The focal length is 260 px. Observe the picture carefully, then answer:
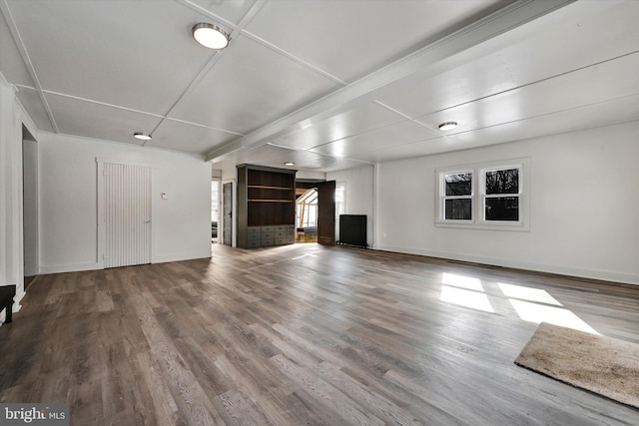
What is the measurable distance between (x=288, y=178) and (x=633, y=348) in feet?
26.7

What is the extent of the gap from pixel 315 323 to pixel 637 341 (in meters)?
2.89

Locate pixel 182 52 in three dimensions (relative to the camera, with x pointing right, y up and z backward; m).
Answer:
(-1.20, 1.41, -2.25)

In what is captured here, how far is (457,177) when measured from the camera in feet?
20.2

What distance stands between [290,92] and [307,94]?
0.20 metres

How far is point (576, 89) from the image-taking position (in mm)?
2918

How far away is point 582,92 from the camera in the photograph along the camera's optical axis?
118 inches

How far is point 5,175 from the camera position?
2766 mm

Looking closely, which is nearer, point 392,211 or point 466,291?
point 466,291

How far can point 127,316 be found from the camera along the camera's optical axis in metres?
2.80

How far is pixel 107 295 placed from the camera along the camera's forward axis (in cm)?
348

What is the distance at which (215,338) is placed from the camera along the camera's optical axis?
2.34 metres

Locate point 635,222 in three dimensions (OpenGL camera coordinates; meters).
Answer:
(4.91, -0.16, -4.00)

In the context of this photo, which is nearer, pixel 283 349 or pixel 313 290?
pixel 283 349

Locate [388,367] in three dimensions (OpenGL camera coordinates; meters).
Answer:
(0.52, -1.15, -1.92)

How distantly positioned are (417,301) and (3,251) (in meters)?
4.68

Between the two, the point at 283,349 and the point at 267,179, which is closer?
the point at 283,349

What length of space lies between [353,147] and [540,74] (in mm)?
3374

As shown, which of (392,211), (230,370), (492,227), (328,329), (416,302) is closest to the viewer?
(230,370)

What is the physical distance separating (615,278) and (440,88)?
4384 millimetres

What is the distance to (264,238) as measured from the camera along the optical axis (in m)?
8.20

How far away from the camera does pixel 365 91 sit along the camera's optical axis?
8.74ft

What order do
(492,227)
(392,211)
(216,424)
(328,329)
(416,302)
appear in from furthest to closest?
(392,211) > (492,227) > (416,302) > (328,329) > (216,424)
